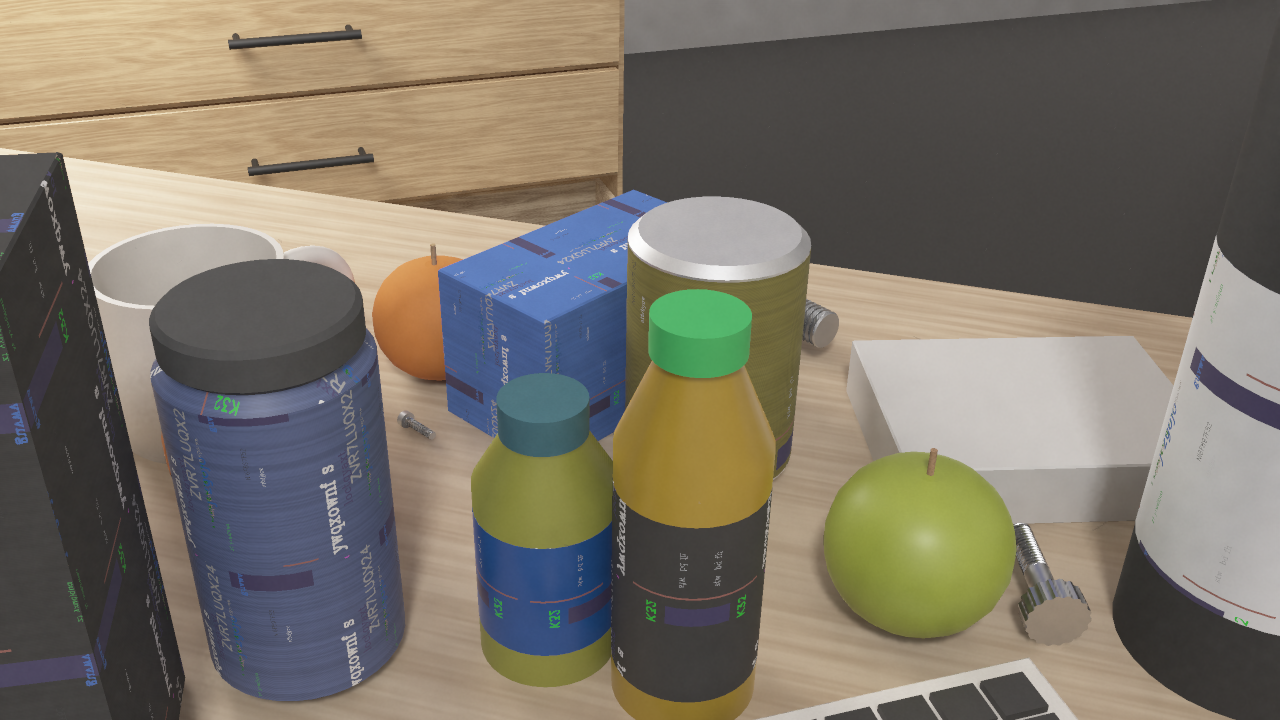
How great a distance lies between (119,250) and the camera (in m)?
0.55

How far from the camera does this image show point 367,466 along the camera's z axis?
0.39 meters

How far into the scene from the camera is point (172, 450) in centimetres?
37.8

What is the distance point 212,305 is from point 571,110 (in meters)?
1.26

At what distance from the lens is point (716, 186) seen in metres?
2.42

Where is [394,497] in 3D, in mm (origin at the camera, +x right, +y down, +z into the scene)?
(-104, 58, 524)

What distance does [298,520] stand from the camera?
0.38 m

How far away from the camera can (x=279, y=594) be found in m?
0.39

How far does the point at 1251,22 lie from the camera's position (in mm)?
3502

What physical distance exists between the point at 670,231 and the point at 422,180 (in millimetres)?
1130

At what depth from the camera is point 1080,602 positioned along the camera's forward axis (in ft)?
1.46

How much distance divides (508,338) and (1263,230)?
0.29 metres

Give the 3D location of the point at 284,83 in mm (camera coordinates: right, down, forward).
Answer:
(-417, -325, 1456)

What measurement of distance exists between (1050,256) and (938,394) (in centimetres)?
174.8

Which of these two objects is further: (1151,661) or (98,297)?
(98,297)

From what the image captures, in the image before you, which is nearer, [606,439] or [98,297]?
[98,297]

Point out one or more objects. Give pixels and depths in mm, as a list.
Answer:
- bolt [409,421]: 564 mm
- box [1021,416]: 533 mm

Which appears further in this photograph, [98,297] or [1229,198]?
[98,297]
